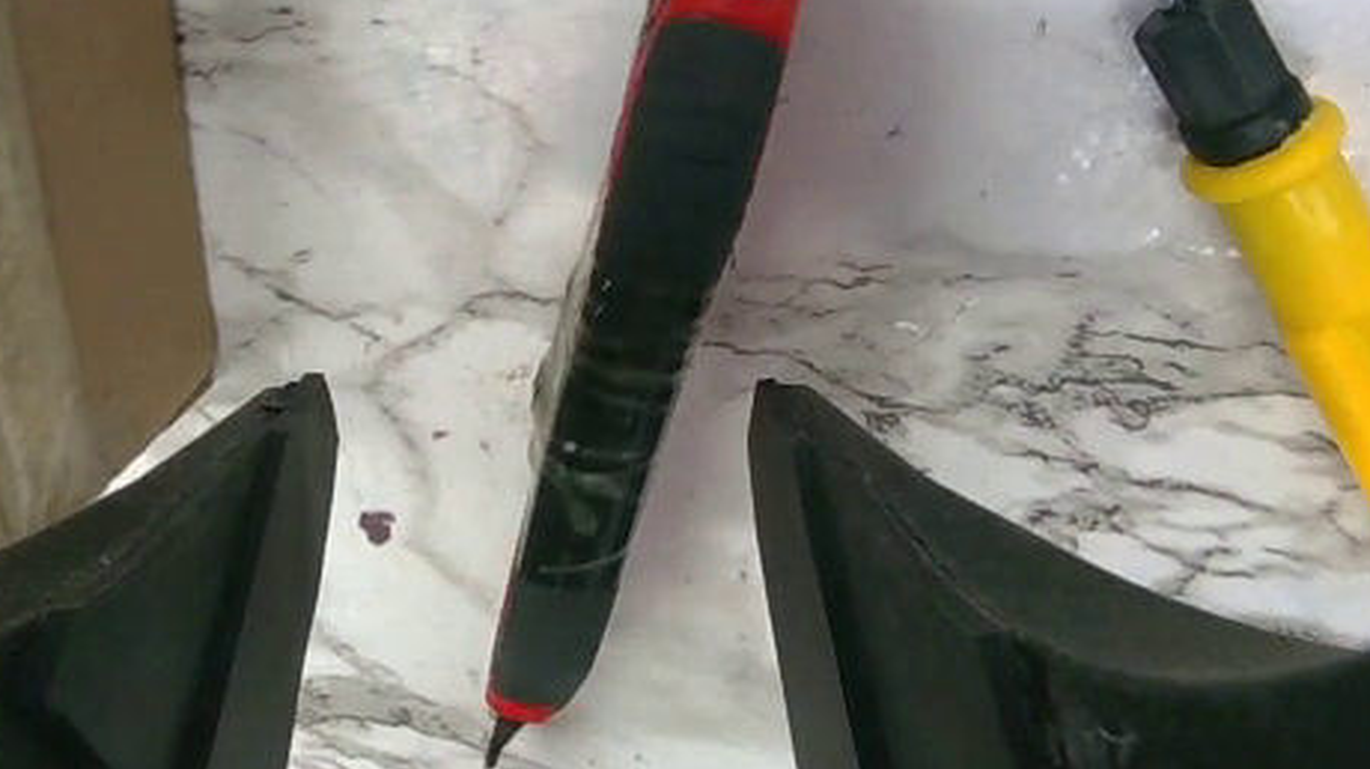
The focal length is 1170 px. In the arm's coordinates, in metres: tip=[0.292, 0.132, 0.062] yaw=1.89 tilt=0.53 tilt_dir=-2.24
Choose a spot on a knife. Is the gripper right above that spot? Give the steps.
Knife: pixel (650, 284)
Where the gripper would land: (558, 382)
Gap right in the image ≈ 0.014 m
Gap up in the image ≈ 0.016 m
Image right, in the arm's axes = (cos(yaw), sin(yaw)) = (cos(1.89), sin(1.89)) = (-0.314, 0.949)
Image up, in the arm's axes = (-sin(yaw), cos(yaw)) = (-0.949, -0.314)
Move = gap right × image right + gap up × image up = 0.014 × (-0.314, 0.949) + 0.016 × (-0.949, -0.314) = (-0.020, 0.008) m
Goal = tip + move = (0.292, 0.132) + (-0.020, 0.008) = (0.272, 0.140) m
Length of the move = √((-0.020)² + 0.008²) = 0.022 m
Lined up (within 0.02 m)? 0.022 ≥ 0.02, so no
